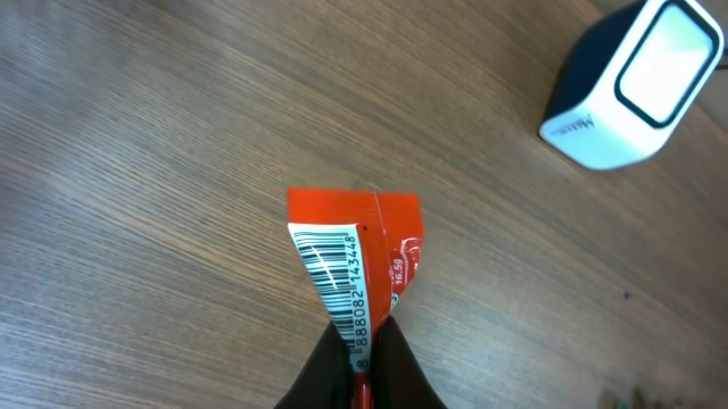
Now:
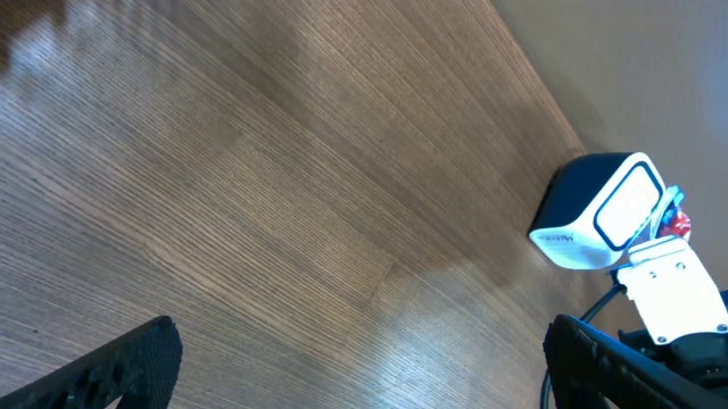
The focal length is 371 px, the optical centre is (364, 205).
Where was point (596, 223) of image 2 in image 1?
[619, 92]
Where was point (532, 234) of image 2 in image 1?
[543, 130]
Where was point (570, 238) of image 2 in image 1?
[589, 122]
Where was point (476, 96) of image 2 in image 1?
out of view
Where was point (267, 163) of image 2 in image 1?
[172, 80]
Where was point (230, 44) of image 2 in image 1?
out of view
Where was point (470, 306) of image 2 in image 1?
[470, 225]
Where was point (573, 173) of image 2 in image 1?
[585, 44]
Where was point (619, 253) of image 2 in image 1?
[666, 132]
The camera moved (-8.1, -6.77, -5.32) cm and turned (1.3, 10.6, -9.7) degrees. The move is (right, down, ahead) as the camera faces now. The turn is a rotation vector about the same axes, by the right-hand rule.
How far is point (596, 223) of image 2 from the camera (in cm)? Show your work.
Same point in image 1: (619, 92)
Lens distortion: small
With the camera's turn undone = (619, 92) rotated by (-1.3, -10.6, 9.7) degrees = (540, 146)
Shift in y = 146 - 223 = -77 px
Pixels from centre = 146 - 205 = -59 px
Depth = (focal length * move down - pixels from centre * move ahead) / shift = (371 * (-6.77) - (-59) * (-5.32)) / (-77) = (-2511.67 - 313.88) / (-77) = -2825.55 / (-77) = 36.7 cm
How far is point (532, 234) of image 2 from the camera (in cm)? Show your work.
Same point in image 1: (543, 130)
Lens distortion: small
With the camera's turn undone = (543, 130) rotated by (-1.3, -10.6, 9.7) degrees = (473, 167)
Shift in y = 167 - 234 = -67 px
Pixels from centre = 167 - 205 = -38 px
Depth = (focal length * move down - pixels from centre * move ahead) / shift = (371 * (-6.77) - (-38) * (-5.32)) / (-67) = (-2511.67 - 202.16) / (-67) = -2713.83 / (-67) = 40.5 cm
